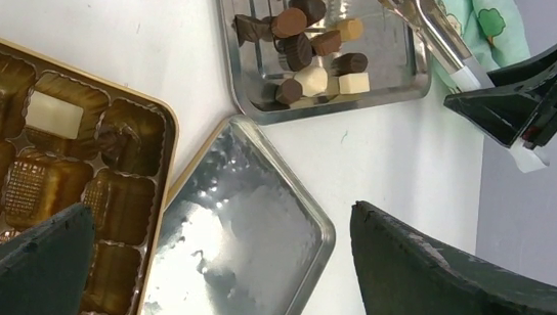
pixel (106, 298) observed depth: 25.5cm
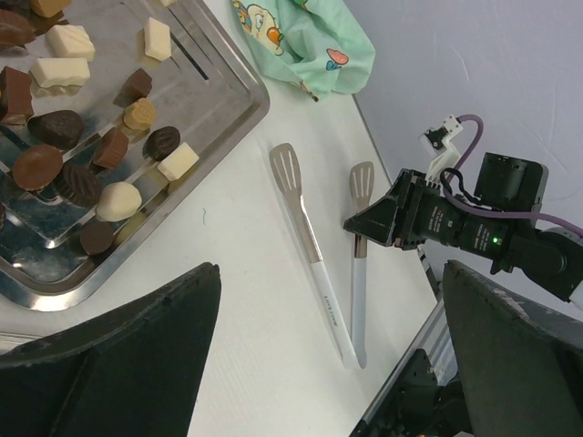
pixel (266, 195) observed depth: 46.7cm
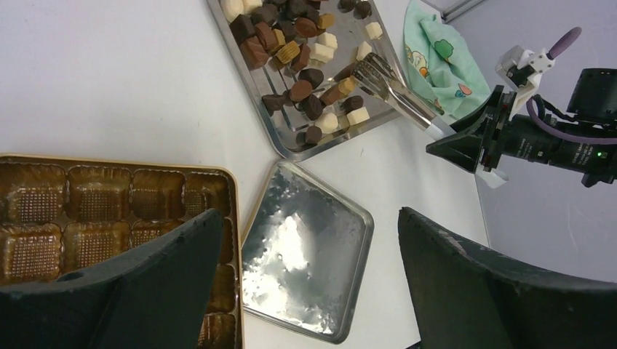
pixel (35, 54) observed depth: 27.3cm
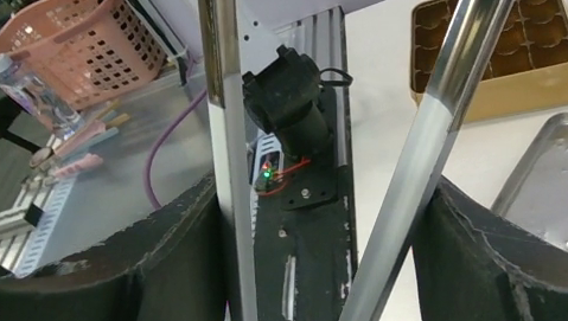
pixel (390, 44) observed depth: 72.0cm
